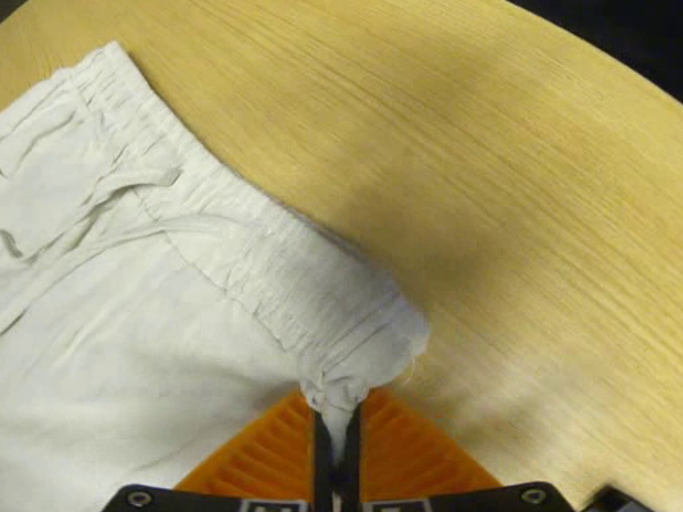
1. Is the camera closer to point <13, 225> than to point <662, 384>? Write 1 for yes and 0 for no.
0
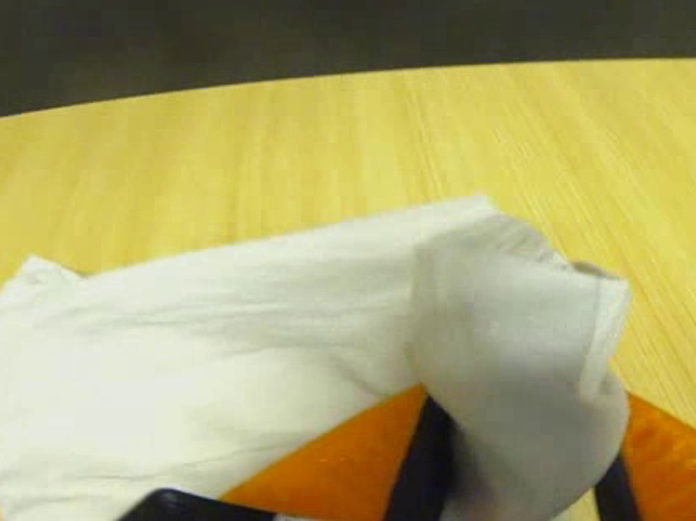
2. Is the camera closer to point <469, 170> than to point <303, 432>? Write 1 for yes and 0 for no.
0
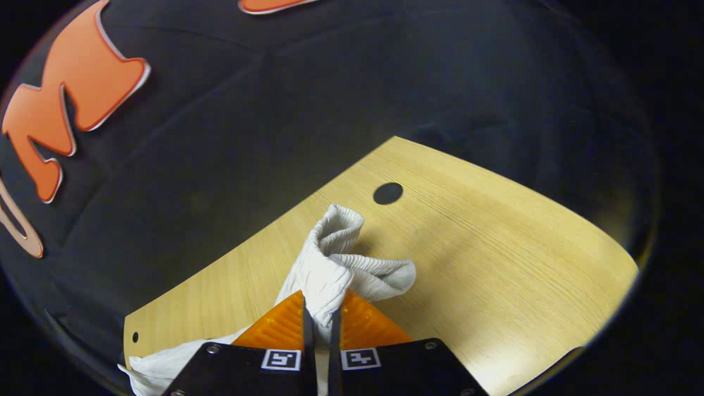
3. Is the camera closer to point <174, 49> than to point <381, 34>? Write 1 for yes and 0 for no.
1
